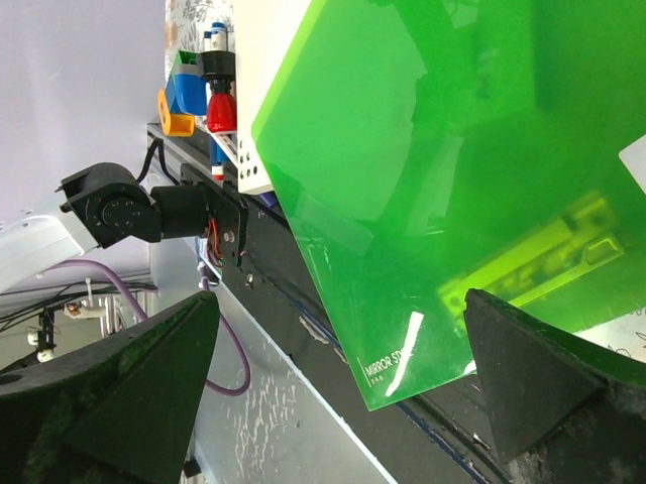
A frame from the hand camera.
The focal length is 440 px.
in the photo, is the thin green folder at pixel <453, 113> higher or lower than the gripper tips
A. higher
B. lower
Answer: A
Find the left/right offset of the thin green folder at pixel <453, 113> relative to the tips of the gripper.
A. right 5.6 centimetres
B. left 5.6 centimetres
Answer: A
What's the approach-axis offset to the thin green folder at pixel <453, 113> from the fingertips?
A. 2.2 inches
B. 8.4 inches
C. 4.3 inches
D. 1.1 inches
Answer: C
